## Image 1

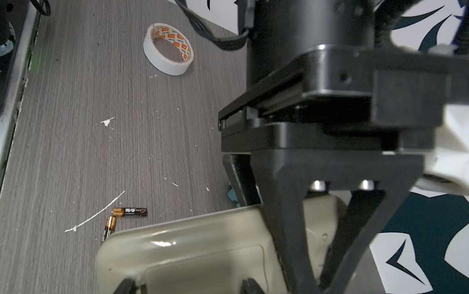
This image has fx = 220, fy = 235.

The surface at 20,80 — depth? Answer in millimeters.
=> 235 mm
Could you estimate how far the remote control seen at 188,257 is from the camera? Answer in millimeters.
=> 94 mm
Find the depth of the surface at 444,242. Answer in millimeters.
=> 541 mm
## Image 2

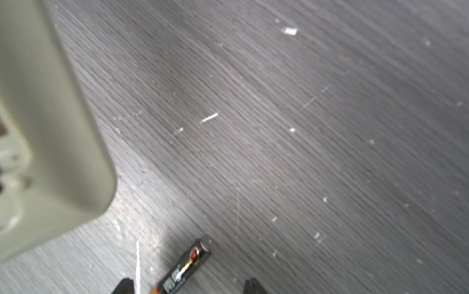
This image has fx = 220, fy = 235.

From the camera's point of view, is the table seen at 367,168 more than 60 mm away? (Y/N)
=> Y
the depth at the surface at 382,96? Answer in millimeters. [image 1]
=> 77 mm
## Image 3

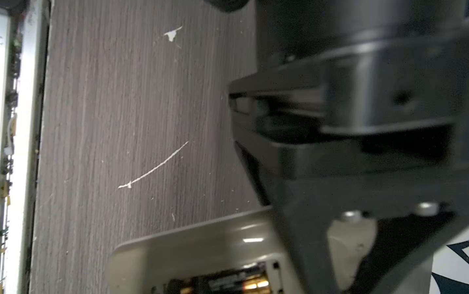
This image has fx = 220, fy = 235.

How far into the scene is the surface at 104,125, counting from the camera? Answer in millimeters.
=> 177 mm
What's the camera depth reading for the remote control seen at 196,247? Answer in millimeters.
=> 90 mm
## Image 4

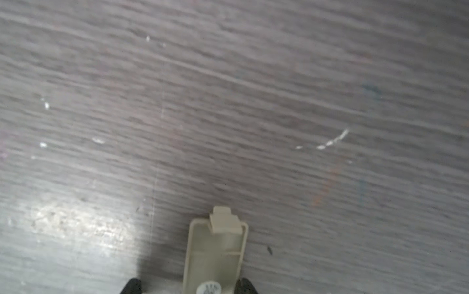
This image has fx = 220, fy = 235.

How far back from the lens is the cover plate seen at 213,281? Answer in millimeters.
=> 92 mm
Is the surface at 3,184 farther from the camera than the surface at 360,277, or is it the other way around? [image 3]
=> the surface at 3,184
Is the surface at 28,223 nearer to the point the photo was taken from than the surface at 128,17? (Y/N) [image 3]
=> Y
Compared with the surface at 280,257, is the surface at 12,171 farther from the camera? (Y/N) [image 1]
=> Y
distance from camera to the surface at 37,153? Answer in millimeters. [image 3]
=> 148 mm
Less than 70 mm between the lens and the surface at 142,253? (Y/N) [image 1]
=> N
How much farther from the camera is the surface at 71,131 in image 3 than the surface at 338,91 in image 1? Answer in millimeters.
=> 90 mm
